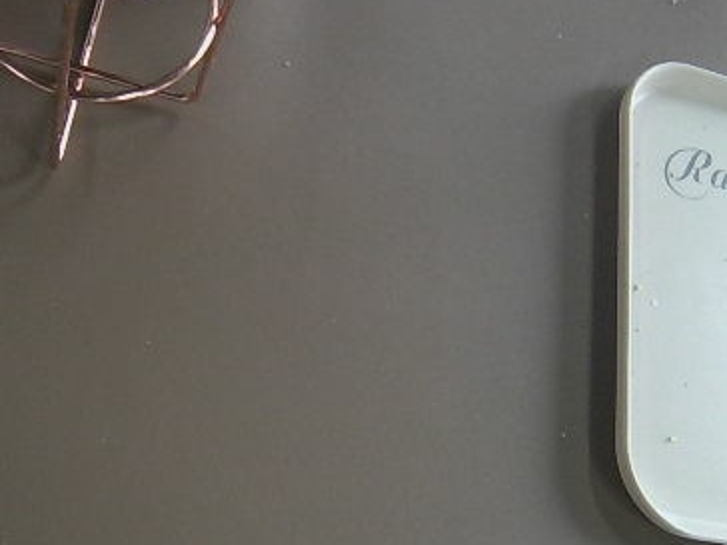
The depth of the point at 676,270 is 432 mm.
A string stretched from the point at 470,4 to the point at 552,158 would measure 81 mm.
Seen from the camera, the point at 470,4 lies at a depth of 441 mm.
From the point at 34,238 to the point at 40,202 it is 14 mm.
Between the point at 552,158 and the point at 312,500, the one that lies farther from the camera is the point at 552,158.
